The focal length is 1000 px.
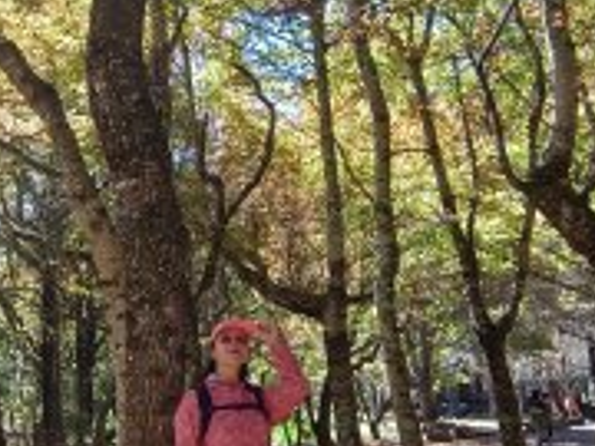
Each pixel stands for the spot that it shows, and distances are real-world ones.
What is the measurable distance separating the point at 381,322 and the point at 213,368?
5.06 meters

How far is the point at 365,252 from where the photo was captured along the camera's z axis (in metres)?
23.3

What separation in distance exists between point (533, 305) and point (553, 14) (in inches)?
1273

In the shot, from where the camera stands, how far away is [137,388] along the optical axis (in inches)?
182

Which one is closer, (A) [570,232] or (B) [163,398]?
(B) [163,398]

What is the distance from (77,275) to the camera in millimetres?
17867

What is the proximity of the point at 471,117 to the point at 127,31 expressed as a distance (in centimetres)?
1129

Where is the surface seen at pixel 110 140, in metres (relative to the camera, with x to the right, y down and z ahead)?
(-0.89, -0.39, 4.66)

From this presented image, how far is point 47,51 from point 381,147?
22.6ft

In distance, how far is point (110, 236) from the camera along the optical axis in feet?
15.9

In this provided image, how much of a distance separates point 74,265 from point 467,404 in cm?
3437

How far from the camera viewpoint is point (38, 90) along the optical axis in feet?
16.8

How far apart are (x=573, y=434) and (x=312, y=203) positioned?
16.5m

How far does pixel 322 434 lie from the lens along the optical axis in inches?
1071

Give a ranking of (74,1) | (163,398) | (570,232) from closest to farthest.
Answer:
(163,398) → (570,232) → (74,1)

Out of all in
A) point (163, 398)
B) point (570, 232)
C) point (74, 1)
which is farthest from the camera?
point (74, 1)

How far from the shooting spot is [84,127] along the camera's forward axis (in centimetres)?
1589

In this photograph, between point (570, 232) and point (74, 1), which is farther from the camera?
point (74, 1)

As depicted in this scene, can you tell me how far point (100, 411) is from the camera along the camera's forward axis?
23.9m

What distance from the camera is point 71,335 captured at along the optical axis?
24.4 m

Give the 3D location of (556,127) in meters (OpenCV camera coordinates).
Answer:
(1.46, -0.57, 6.26)

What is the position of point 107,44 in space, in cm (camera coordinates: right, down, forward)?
(-92, -86, 471)
